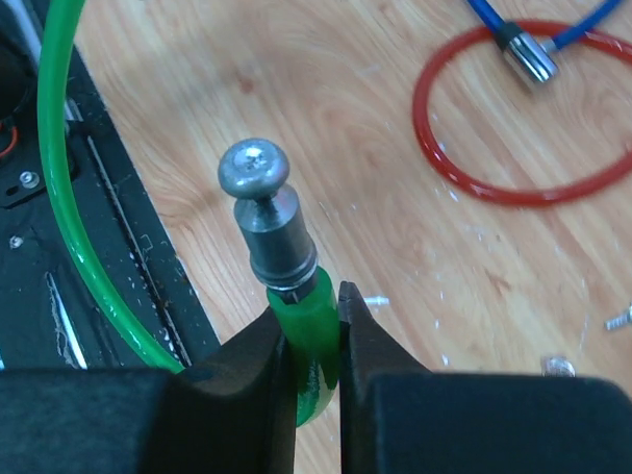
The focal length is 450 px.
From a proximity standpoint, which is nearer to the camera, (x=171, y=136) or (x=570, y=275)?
(x=570, y=275)

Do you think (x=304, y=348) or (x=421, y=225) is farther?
(x=421, y=225)

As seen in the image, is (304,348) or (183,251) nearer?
(304,348)

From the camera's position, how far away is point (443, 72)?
0.374 metres

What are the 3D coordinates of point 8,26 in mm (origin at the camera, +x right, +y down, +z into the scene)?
(-278, -191, 418)

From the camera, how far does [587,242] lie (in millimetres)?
329

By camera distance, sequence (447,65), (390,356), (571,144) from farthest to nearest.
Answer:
(447,65) → (571,144) → (390,356)

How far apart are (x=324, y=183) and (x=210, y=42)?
0.170 m

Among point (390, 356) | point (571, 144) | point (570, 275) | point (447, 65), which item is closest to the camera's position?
point (390, 356)

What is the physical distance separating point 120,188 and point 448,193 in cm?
26.9

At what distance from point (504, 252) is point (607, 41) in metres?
0.204

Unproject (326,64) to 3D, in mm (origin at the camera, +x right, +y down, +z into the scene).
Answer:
(9, -150, 386)

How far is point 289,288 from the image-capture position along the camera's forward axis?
0.071m

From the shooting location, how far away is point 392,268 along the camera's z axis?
339mm

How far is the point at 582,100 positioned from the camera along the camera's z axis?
1.168 ft

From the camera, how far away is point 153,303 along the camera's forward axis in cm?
35.0

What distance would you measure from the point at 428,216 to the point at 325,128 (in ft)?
0.366

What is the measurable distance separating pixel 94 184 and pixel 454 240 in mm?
295

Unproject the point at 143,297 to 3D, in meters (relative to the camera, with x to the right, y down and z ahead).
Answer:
(-0.132, 0.046, 0.351)

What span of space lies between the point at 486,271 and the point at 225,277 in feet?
0.652

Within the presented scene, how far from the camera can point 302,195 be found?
14.15 inches

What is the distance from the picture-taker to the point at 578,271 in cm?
32.5

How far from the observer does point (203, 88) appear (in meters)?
0.391
